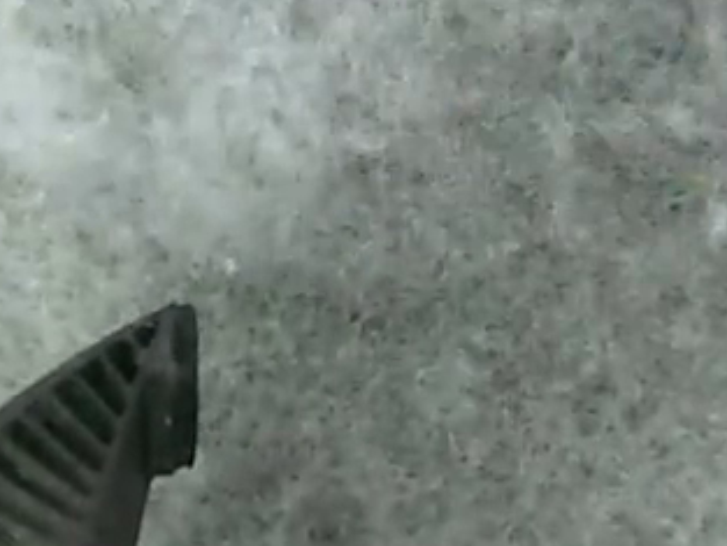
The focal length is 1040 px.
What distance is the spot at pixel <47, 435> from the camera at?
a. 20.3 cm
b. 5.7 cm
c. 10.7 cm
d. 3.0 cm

c

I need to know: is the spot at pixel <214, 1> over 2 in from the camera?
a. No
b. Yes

b

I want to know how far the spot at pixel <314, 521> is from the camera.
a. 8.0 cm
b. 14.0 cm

b

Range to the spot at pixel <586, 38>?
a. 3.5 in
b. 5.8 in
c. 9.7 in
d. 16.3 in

b

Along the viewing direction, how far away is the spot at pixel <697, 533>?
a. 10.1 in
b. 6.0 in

b

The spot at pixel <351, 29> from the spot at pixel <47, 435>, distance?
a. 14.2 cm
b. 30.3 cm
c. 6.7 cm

c

